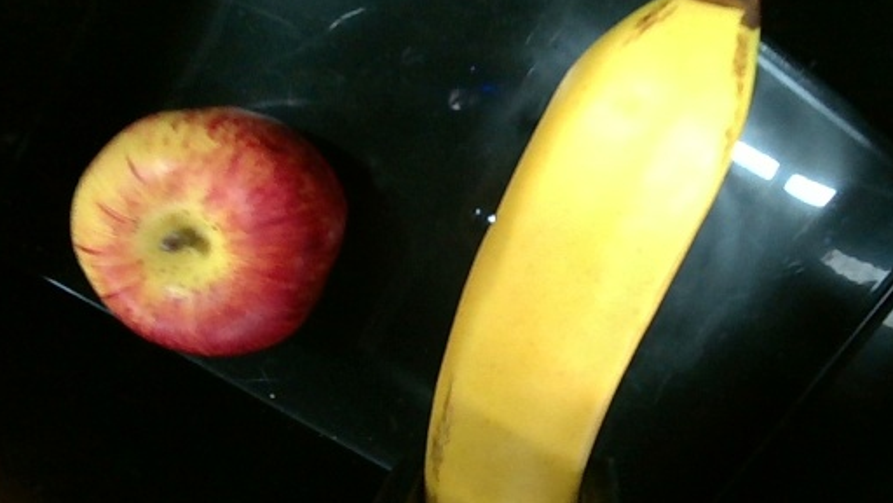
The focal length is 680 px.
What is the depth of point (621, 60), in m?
0.123
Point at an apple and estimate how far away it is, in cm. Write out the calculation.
Location: (210, 254)
Endpoints: (154, 341), (255, 114)
Size in pixels = √((255 − 154)² + (341 − 114)²) = 248 px
Physical size ≈ 7.0 cm
Distance = focal length × physical size / size in pixels = 680 × 7.0 / 248 = 19.2 cm
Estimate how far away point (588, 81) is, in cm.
12.7
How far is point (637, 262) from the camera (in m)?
0.128
